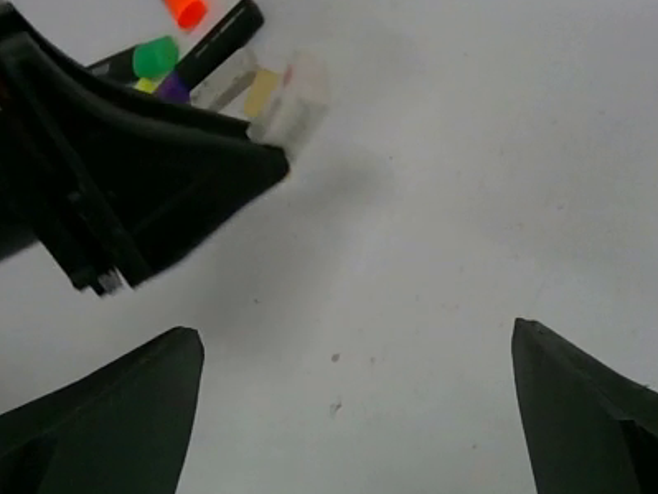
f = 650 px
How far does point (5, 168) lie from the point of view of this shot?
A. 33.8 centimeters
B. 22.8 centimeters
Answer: B
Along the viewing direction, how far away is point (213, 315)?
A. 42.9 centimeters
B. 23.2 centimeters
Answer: A
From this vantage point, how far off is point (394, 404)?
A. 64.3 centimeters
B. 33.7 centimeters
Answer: B
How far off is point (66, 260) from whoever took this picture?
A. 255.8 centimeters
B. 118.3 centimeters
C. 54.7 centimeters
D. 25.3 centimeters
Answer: D
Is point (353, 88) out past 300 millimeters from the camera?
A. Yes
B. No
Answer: A
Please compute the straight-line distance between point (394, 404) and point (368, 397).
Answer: 1.7 centimeters
